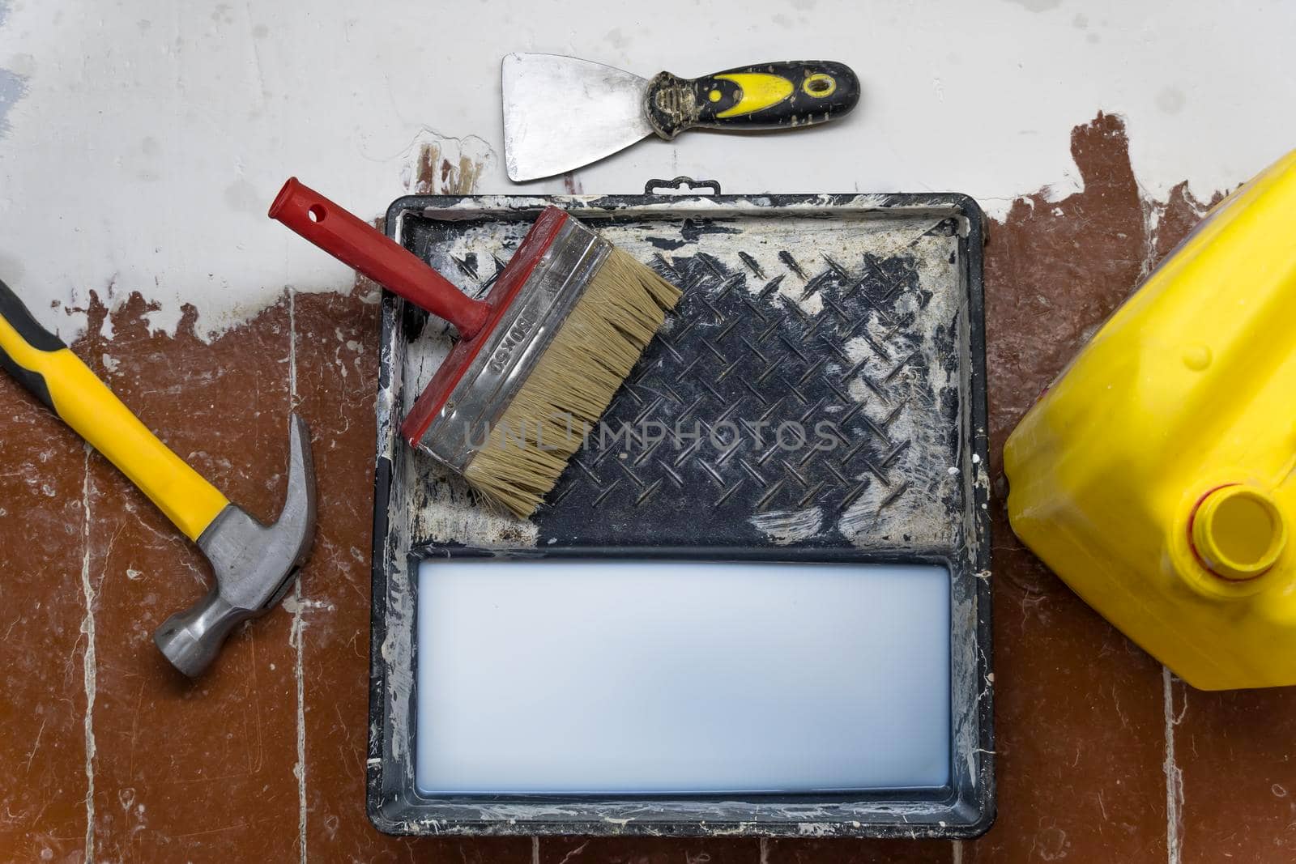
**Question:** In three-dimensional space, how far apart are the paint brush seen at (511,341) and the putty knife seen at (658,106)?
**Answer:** 17.0 centimetres.

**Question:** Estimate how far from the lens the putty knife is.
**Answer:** 68.6 centimetres.

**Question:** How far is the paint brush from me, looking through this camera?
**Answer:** 61.7 centimetres.

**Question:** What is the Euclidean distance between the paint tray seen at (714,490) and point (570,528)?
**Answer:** 8.0 centimetres.

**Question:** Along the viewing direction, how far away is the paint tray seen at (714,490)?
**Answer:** 66.2 centimetres.

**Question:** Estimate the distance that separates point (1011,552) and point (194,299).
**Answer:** 48.3 centimetres.

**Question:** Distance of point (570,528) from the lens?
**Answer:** 66.1 centimetres.

